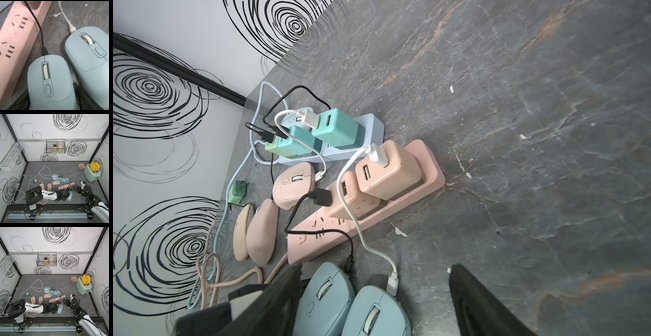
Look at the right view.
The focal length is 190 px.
the pink charger at 354,195 forward offset from fingertips along the approach axis (metres):
0.060
gripper-frame up/down to the pink charger at 354,195 (metres; positive means up):
0.004
L/R of the pink charger at 354,195 w.r.t. gripper:
left
